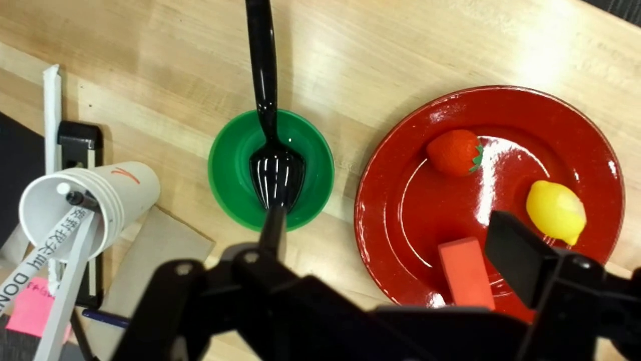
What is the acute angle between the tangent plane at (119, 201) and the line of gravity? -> Approximately 6°
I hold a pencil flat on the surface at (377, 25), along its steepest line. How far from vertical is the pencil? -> Approximately 90°
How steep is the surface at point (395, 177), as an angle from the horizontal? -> Approximately 19°
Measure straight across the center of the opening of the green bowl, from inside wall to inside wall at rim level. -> Approximately 0.112 m
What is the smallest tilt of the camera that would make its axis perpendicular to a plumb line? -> Approximately 75°
